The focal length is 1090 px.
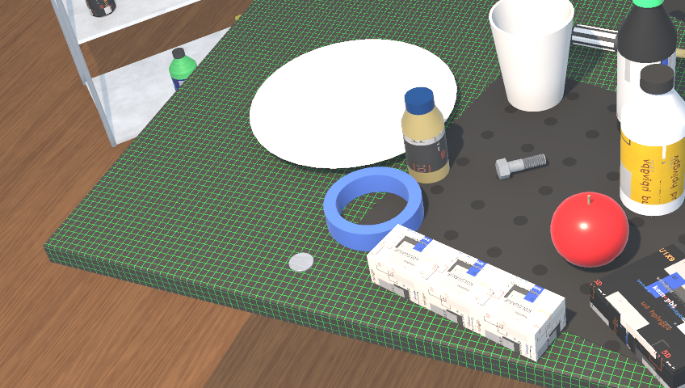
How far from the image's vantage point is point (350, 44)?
4.440 feet

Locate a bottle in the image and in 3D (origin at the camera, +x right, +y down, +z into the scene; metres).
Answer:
(424, 137), at (0.084, -0.058, 1.119)

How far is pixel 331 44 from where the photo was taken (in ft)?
4.46

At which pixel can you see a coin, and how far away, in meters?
[300, 262], 1.102 meters

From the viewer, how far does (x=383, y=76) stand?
1.31 metres

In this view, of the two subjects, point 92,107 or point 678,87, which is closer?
point 678,87

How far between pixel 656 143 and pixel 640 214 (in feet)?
0.31

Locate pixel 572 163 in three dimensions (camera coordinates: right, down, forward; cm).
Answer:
(24.2, -3.2, 114.9)

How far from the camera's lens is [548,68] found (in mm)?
1176

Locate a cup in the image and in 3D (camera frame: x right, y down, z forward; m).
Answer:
[532,56], at (0.202, -0.146, 1.161)

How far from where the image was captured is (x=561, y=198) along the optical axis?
111.3 cm

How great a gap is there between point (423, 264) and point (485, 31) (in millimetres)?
439

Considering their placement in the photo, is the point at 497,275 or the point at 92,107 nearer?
the point at 497,275

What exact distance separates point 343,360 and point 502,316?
1.14m

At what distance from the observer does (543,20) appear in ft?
4.00

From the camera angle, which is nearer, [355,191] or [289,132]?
[355,191]

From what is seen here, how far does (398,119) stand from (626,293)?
379 millimetres

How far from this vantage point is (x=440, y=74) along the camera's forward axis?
1.28 meters

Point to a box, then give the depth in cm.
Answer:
[468, 291], 98.7 cm

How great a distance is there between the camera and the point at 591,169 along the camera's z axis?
3.734ft

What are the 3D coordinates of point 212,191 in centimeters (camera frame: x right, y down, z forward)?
(-14.4, -0.2, 120.8)
